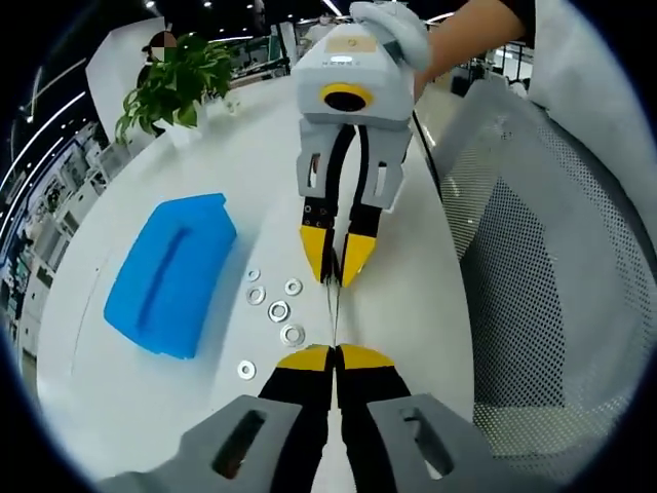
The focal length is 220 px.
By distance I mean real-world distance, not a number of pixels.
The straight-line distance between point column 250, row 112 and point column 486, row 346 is 81.0 cm.
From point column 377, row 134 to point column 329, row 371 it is 15.0 cm.
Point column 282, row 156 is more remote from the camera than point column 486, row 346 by 18.8 cm.
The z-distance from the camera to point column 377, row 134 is 13.7 cm.
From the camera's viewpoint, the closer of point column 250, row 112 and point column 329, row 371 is point column 329, row 371.
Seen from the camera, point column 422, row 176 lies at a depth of 27.4 cm.
